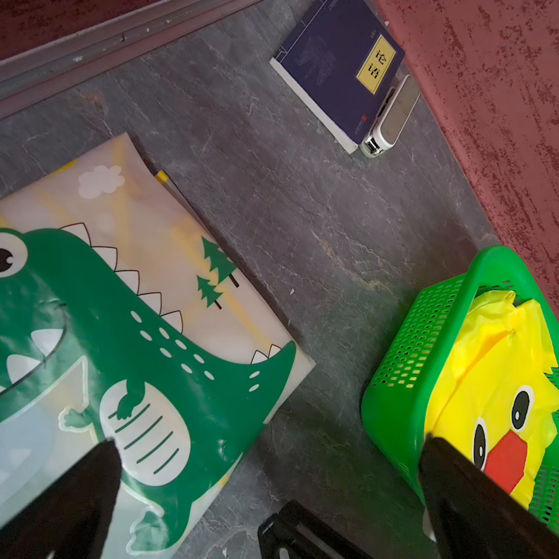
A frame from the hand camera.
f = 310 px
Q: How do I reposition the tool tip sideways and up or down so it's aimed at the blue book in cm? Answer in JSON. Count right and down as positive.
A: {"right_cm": 8.0, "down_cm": -13.6}
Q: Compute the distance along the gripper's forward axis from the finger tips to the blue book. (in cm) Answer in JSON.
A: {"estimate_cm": 38.0}
